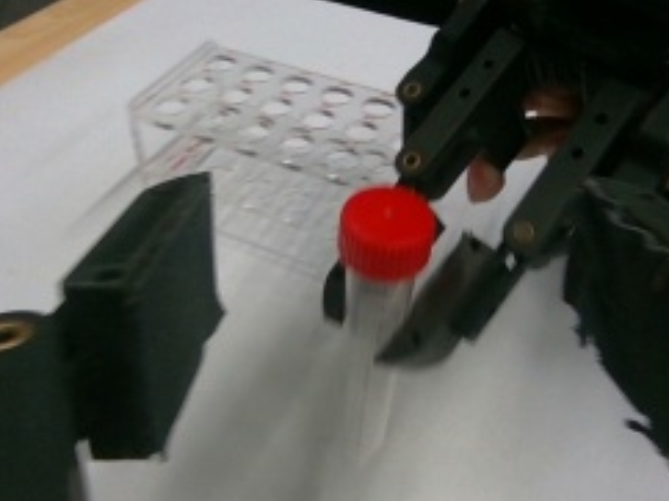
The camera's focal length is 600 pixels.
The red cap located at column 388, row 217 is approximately 1.9 centimetres in width.
